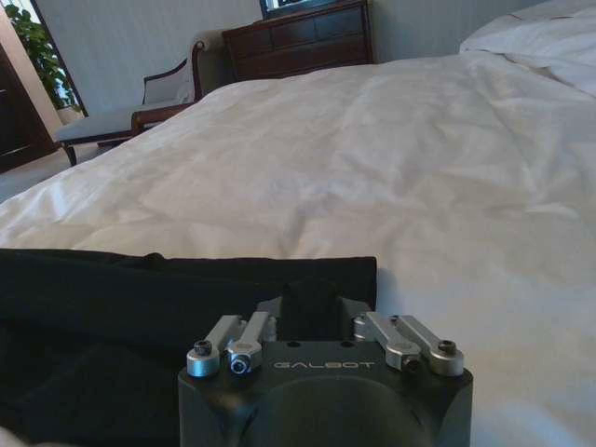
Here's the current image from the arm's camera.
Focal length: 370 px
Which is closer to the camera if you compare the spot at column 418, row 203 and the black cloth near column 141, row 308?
Pretty sure it's the black cloth near column 141, row 308.

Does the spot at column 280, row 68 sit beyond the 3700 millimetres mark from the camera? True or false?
false

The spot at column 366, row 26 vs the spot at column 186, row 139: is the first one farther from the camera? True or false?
true

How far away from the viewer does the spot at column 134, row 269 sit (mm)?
Estimated at 312 millimetres.

